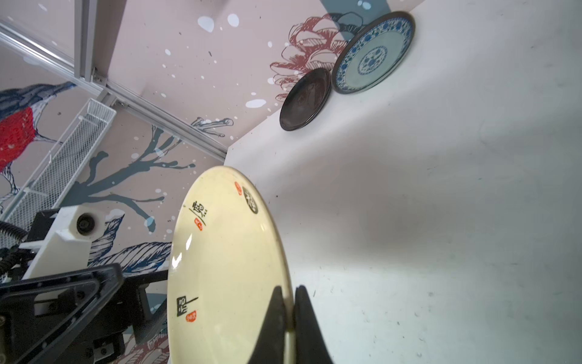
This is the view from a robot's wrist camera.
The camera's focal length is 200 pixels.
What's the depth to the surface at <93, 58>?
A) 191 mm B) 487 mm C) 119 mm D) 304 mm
B
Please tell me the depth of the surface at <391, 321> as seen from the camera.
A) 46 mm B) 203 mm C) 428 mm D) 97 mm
B
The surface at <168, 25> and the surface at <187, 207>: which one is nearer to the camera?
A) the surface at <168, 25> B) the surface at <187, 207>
B
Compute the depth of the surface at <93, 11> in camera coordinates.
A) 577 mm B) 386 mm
B
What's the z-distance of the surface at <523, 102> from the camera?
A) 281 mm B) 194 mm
B
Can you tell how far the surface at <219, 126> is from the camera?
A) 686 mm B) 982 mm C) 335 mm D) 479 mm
A
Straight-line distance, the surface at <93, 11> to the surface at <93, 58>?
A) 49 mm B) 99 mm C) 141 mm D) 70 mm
C
